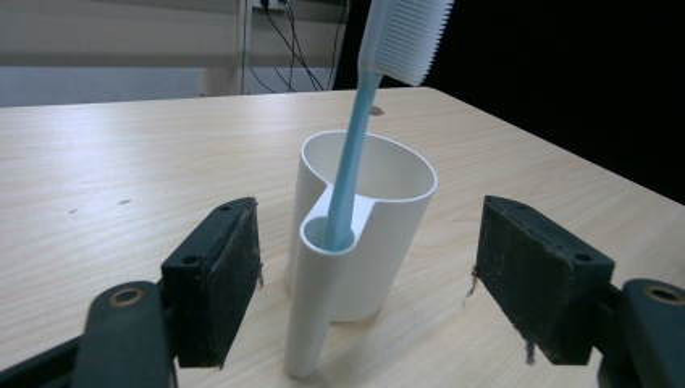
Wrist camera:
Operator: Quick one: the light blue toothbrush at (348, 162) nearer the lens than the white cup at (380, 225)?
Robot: yep
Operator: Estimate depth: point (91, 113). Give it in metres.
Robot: 0.366 metres
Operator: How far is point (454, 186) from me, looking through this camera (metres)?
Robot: 0.394 metres
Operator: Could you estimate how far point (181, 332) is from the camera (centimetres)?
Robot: 6.8 centimetres
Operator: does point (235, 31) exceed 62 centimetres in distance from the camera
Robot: yep
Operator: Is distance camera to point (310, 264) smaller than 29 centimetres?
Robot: yep
